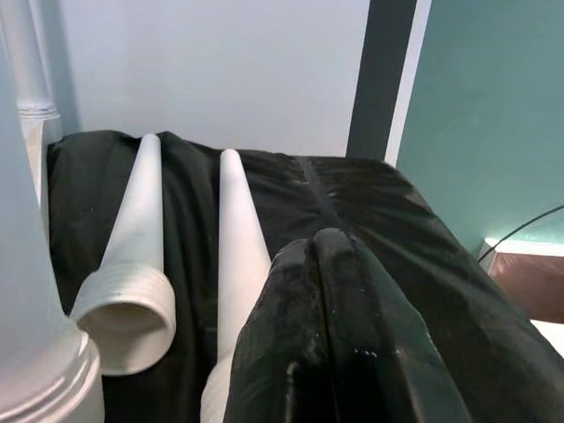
Depth reading at the point at (30, 43)? [meters]
0.523
How far are the point at (311, 330) and the point at (351, 112) from each other? [meters]
0.632
Guess how far the point at (146, 54) is from the lens. [meters]
0.573
Does the gap between the lens and the point at (311, 330) exceed 0.09m? Yes or no?
No.
What distance is the point at (281, 21) from the camera at? [meters]
0.583
Is the point at (351, 112) in excess of 1m from the lens? Yes or no?
No.
If you stretched a string from the point at (281, 21) straight to the point at (146, 54), how long would it be? [meters]
0.215
what depth is the point at (341, 60) at
[meters]
0.616
